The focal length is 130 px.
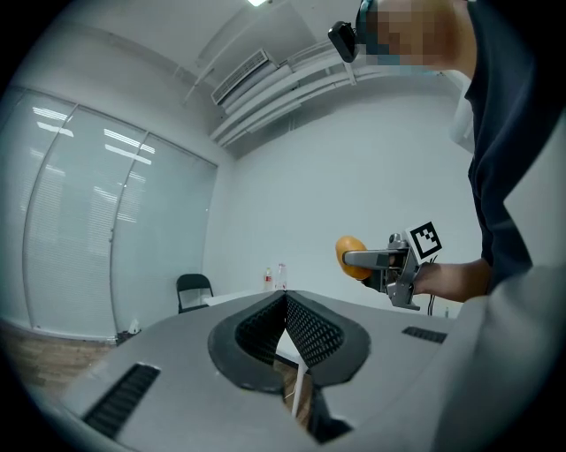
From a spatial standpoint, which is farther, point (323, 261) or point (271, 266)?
point (271, 266)

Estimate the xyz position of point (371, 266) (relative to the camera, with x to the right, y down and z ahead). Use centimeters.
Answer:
(16.0, 7.6, 21.3)

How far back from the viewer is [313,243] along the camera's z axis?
3.719ft

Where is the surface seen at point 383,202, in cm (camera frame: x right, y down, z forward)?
(74.9, -17.1, 87.0)

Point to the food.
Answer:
(348, 243)

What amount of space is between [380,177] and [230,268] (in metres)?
1.986

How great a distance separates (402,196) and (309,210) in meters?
0.788

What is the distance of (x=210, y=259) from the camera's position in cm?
177.1

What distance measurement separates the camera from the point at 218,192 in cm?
199.2

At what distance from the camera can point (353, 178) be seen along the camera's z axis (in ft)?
3.417

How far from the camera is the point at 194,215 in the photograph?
1657mm

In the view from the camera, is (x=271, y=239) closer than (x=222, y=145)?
Yes

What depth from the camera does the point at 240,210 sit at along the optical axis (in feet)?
6.047

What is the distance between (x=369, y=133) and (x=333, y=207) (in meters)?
0.843

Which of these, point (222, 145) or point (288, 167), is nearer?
point (288, 167)

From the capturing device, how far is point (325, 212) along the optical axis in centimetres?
113.2

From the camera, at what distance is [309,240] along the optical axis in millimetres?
1159

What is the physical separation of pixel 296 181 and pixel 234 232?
1.099 m
